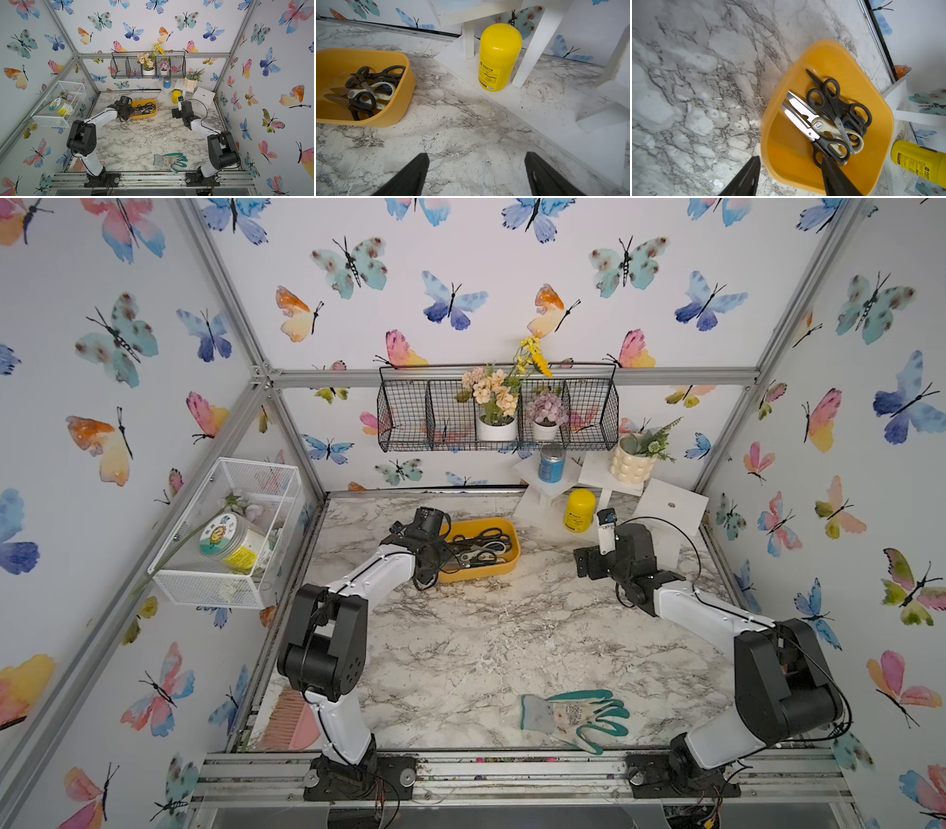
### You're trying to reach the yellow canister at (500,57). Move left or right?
Right.

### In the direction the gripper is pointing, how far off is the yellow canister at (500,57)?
12.6 cm.

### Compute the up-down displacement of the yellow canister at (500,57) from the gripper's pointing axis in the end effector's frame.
Up by 6.1 cm.

